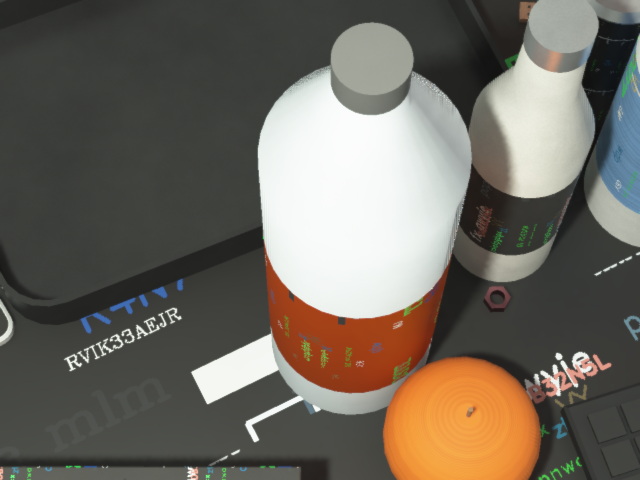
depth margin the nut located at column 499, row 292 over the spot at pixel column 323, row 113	268 mm
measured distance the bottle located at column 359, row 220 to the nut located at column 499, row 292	265 mm
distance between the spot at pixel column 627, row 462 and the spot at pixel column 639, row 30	226 mm
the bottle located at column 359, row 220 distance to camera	580 mm
